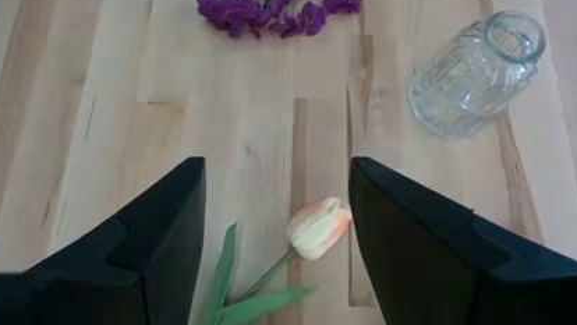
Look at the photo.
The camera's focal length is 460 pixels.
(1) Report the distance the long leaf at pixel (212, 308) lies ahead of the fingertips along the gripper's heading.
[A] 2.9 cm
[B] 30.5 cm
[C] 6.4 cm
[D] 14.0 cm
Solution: [D]
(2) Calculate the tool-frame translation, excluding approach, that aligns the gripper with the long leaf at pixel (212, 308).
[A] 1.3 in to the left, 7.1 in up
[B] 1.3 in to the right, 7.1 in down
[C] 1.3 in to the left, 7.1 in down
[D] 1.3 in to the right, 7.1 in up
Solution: [C]
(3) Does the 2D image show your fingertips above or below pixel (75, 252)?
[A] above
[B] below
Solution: [A]
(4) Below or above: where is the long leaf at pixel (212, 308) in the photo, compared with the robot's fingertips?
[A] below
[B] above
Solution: [A]
